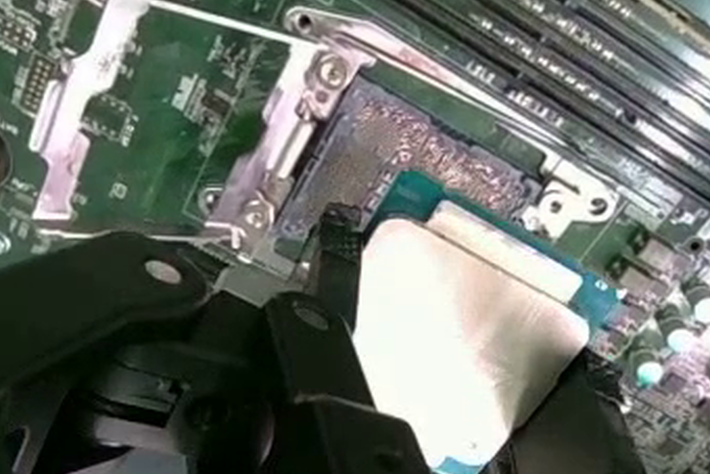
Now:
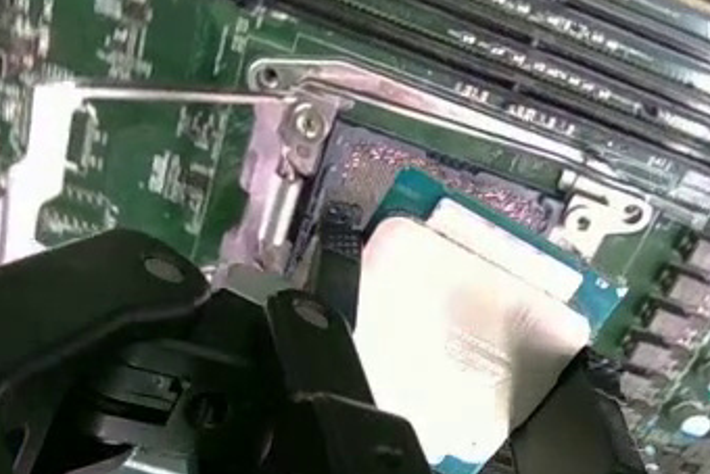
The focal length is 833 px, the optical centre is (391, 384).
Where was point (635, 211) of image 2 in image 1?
[601, 205]
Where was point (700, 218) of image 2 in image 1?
[655, 220]
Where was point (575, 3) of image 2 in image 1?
[583, 11]
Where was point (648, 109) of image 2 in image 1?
[628, 116]
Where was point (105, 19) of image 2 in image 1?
out of view
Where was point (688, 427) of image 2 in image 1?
hidden
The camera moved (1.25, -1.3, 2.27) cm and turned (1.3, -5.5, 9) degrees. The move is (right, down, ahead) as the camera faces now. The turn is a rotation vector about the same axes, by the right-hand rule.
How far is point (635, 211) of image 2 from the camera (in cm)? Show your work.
Same point in image 1: (601, 205)
Lens distortion: small
With the camera's turn undone = (601, 205) rotated by (-1.3, 5.5, -9) degrees = (657, 182)
Parallax in y = 182 - 211 = -29 px
Pixels from centre = 182 - 384 = -202 px
Depth = (focal length * move down - pixels from centre * move ahead) / parallax = (833 * (-1.3) - (-202) * 2.27) / (-29) = (-1082.9 - (-458.54)) / (-29) = -624.36 / (-29) = 21.5 cm
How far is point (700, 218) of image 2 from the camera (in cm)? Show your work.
Same point in image 1: (655, 220)
Lens distortion: small
With the camera's turn undone = (655, 220) rotated by (-1.3, 5.5, -9) degrees = (715, 187)
Parallax in y = 187 - 218 = -31 px
Pixels from centre = 187 - 384 = -197 px
Depth = (focal length * move down - pixels from centre * move ahead) / parallax = (833 * (-1.3) - (-197) * 2.27) / (-31) = (-1082.9 - (-447.19)) / (-31) = -635.71 / (-31) = 20.5 cm
